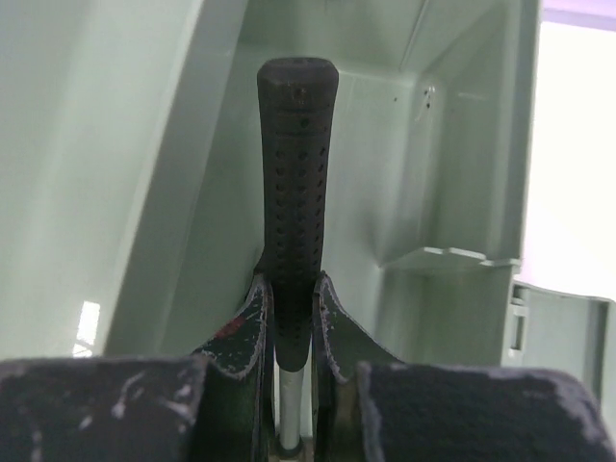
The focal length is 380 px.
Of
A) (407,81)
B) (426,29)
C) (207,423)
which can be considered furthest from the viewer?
(407,81)

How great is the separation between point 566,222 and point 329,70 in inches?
10.18

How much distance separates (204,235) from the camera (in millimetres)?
269

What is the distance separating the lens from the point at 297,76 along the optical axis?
9.4cm

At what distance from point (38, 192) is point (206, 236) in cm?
12.7

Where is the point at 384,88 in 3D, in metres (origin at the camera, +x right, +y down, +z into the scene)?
(0.059, -0.112, 0.289)

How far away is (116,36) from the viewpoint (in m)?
0.161

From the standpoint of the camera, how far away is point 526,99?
0.181 m

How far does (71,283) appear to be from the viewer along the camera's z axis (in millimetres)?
143

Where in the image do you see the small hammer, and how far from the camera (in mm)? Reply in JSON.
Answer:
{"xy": [295, 174], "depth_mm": 108}

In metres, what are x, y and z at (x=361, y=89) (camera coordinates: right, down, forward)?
(0.041, -0.111, 0.288)

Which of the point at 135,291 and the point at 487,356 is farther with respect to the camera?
the point at 487,356

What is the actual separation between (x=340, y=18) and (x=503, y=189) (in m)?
0.157

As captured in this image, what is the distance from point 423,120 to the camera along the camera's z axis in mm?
285

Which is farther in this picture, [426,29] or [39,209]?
[426,29]

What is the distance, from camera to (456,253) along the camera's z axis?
0.163 meters

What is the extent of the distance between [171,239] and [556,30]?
343 mm

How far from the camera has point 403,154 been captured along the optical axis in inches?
11.09
